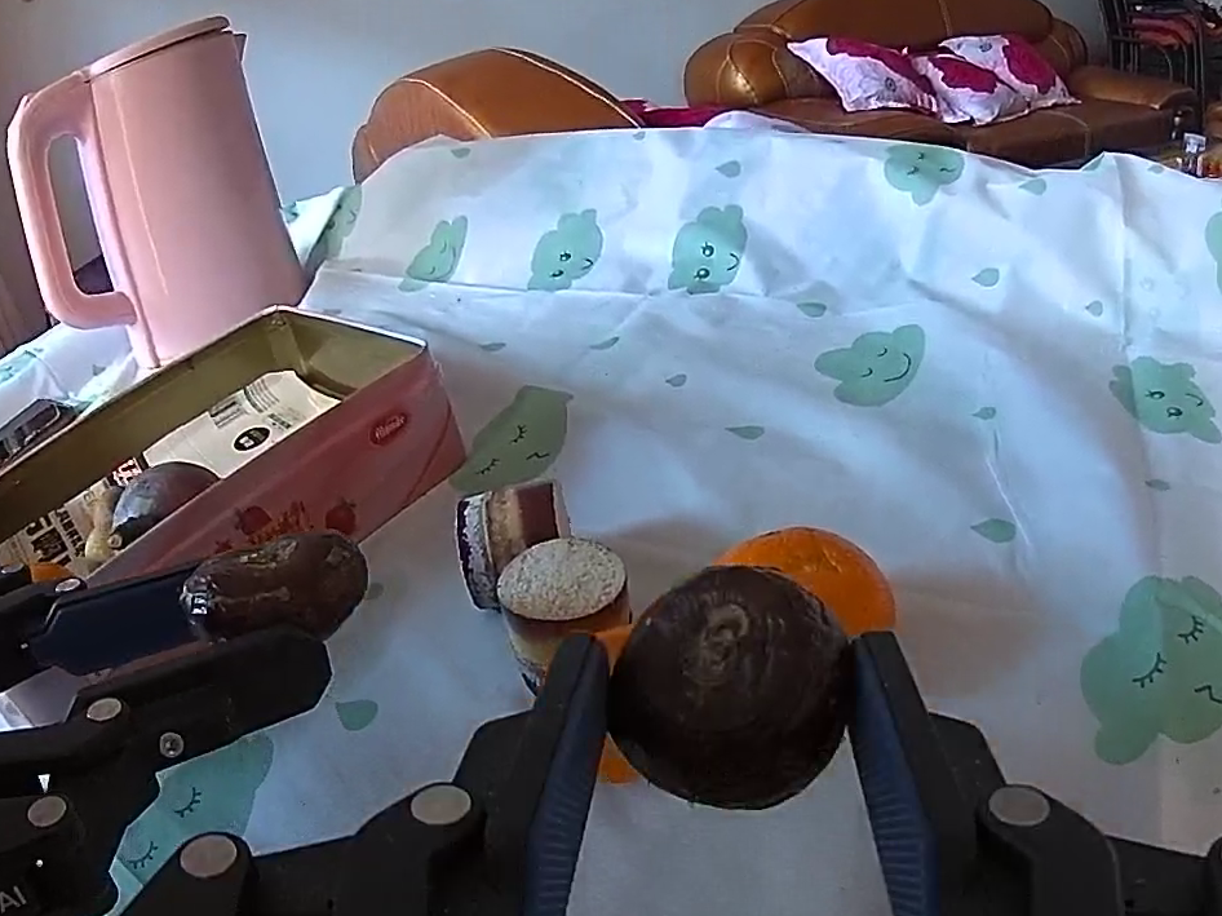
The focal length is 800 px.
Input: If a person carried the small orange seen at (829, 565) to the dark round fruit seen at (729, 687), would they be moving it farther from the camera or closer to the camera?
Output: Closer
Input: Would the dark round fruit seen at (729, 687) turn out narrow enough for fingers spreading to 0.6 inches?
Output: No
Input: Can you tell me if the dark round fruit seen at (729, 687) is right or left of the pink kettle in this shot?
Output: Right
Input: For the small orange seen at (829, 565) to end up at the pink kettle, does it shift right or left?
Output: Left
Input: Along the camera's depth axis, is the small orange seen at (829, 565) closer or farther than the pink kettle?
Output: Closer
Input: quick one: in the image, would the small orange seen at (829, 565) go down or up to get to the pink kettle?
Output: Up
